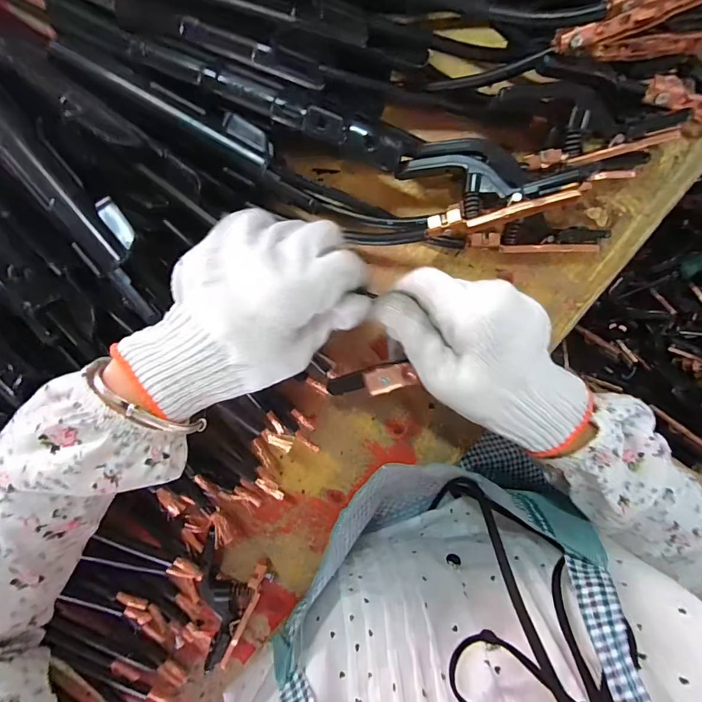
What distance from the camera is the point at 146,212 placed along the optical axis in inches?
10.69

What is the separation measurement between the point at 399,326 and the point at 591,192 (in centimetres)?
21.0

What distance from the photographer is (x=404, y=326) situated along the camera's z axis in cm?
23.1

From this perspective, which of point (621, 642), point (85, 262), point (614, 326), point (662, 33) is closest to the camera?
point (621, 642)

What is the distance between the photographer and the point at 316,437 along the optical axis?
0.341 metres

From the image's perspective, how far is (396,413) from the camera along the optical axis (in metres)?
0.338

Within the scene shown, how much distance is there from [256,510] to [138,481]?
15.5 cm

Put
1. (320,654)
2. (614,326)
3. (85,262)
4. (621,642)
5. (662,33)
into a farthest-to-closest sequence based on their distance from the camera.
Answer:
(614,326)
(662,33)
(85,262)
(320,654)
(621,642)

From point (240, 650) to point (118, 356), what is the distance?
28.2 centimetres

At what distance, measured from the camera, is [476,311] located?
0.702ft

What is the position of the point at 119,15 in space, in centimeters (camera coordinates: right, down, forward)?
(-15.9, -23.0, 27.6)

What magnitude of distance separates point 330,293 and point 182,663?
359 mm

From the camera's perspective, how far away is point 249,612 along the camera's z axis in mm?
340

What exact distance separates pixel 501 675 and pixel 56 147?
383mm

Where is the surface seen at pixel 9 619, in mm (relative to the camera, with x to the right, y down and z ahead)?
(-169, 133, 201)

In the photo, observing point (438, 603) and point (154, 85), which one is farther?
point (154, 85)

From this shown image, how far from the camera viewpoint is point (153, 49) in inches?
10.74

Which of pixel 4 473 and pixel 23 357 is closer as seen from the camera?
pixel 4 473

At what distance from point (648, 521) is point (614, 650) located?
0.341 feet

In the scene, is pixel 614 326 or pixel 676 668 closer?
pixel 676 668

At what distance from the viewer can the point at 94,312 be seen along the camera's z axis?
0.251m

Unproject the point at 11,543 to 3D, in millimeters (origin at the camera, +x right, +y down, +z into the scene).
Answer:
(-163, 93, 194)

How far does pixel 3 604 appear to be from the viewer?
0.197 m
